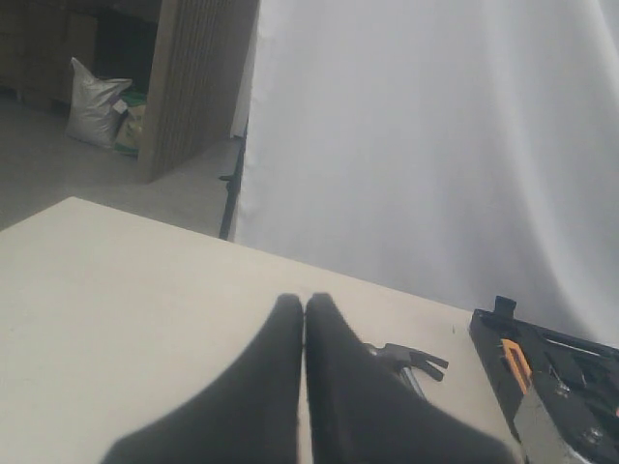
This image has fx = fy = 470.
lens-to-spot at pixel (144,409) distance (cm) = 37.5
lens-to-spot at pixel (266,237) distance (cm) = 96.1
lens-to-spot at pixel (378,332) distance (cm) = 56.6
lens-to-spot at pixel (138,37) distance (cm) = 295.3
